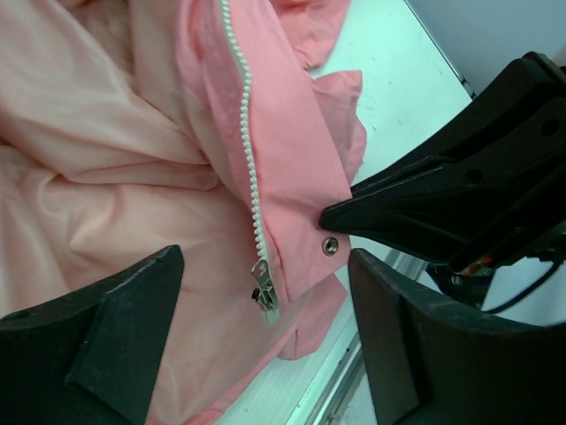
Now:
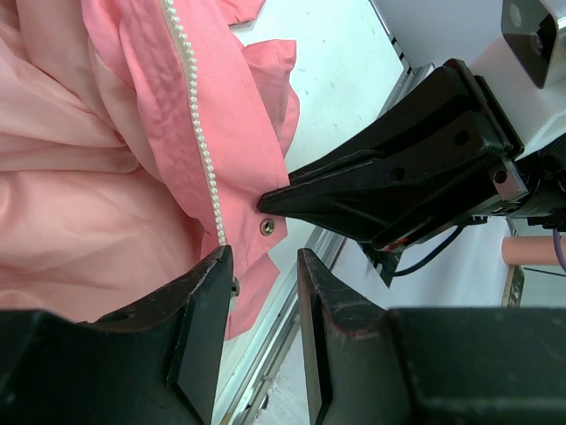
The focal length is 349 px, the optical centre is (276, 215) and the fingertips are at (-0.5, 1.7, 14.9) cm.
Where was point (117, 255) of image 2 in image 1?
[194, 257]
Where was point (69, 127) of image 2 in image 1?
[164, 144]
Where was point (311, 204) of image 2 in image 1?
[377, 219]
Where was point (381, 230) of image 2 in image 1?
[459, 249]
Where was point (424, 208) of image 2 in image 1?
[510, 217]
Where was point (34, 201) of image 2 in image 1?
[131, 208]
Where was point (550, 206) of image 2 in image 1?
out of view
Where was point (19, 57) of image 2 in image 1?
[132, 92]
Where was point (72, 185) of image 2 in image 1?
[163, 197]
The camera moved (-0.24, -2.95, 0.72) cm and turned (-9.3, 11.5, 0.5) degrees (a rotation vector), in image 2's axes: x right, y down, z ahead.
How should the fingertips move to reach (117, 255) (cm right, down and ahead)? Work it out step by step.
Match in image 1: (194, 257)
Lens distortion: small
Without the rotation = (194, 257) rotated by (9.3, -11.5, -0.5) degrees = (116, 202)
Disparity in y = 202 - 255 = -53 px
Pixels from centre = 202 - 215 = -13 px
Depth = (focal length × move down - pixels from centre × move ahead) / disparity = (349 × (-2.95) - (-13) × 0.72) / (-53) = (-1029.55 - (-9.36)) / (-53) = -1020.19 / (-53) = 19.2 cm
Right of the camera = (x - centre x) × depth / focal length = (117 - 276) × 19.2 / 349 = -8.7 cm
Down from the camera = (y - centre y) × depth / focal length = (255 - 215) × 19.2 / 349 = 2.2 cm
From the fingertips = (right, down, depth) - fingertips = (-8.7, 2.2, 19.2) - (-0.5, 1.7, 14.9) = (-8.2, 0.5, 4.3) cm
If I closed now, would that point be between the fingertips? no
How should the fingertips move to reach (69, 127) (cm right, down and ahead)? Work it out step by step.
Match in image 1: (164, 144)
Lens distortion: small
Without the rotation = (164, 144) rotated by (9.3, -11.5, -0.5) degrees = (71, 74)
Disparity in y = 74 - 127 = -53 px
Pixels from centre = 74 - 215 = -141 px
Depth = (focal length × move down - pixels from centre × move ahead) / disparity = (349 × (-2.95) - (-141) × 0.72) / (-53) = (-1029.55 - (-101.52)) / (-53) = -928.03 / (-53) = 17.5 cm
Right of the camera = (x - centre x) × depth / focal length = (69 - 276) × 17.5 / 349 = -10.4 cm
Down from the camera = (y - centre y) × depth / focal length = (127 - 215) × 17.5 / 349 = -4.4 cm
From the fingertips = (right, down, depth) - fingertips = (-10.4, -4.4, 17.5) - (-0.5, 1.7, 14.9) = (-9.9, -6.1, 2.6) cm
If I closed now, would that point be between the fingertips? no
